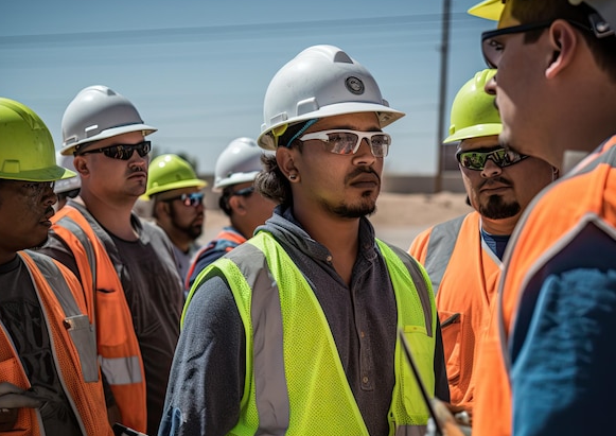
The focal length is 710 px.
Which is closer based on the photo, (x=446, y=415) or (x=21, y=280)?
(x=446, y=415)

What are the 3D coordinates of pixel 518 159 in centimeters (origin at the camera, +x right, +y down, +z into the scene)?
(114, -32, 384)

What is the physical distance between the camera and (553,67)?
1514mm

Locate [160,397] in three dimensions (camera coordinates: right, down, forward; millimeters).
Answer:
(-970, 1179, 4640)

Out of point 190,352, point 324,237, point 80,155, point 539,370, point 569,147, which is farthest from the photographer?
point 80,155

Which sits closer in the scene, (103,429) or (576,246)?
(576,246)

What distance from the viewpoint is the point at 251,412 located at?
248 cm

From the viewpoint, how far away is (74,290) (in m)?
3.65

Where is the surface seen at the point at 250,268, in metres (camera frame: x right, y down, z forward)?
(-0.21, 0.19, 2.60)

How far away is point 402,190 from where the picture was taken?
132 ft

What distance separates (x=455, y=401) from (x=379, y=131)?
140 centimetres

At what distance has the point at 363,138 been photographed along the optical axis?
3057 millimetres

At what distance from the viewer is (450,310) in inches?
145

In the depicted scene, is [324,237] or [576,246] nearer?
[576,246]

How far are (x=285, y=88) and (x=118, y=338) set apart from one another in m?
1.99

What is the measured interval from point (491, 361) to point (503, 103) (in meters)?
0.62

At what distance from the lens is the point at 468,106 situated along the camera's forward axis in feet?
13.7

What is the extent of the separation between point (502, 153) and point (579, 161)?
2499 mm

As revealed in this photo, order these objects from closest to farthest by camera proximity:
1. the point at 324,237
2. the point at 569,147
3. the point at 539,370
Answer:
1. the point at 539,370
2. the point at 569,147
3. the point at 324,237

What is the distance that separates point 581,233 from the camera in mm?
1266

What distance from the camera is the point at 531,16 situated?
1.58 metres

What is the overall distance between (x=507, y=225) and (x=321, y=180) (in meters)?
1.33

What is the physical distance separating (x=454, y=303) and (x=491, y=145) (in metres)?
0.95
